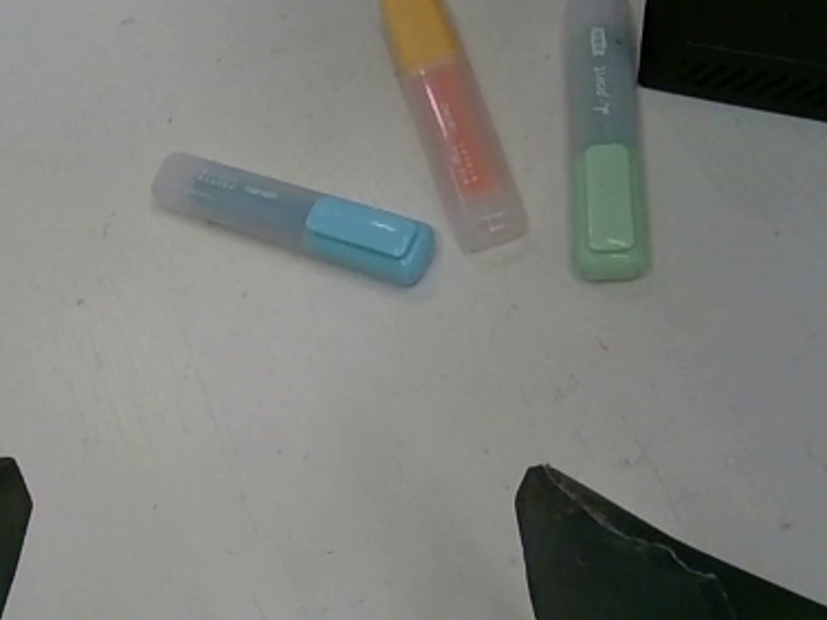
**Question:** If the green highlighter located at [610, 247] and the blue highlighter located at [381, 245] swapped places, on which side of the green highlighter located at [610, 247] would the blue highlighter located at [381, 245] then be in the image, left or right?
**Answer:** Right

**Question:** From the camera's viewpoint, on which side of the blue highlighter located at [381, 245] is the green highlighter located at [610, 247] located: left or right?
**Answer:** Right

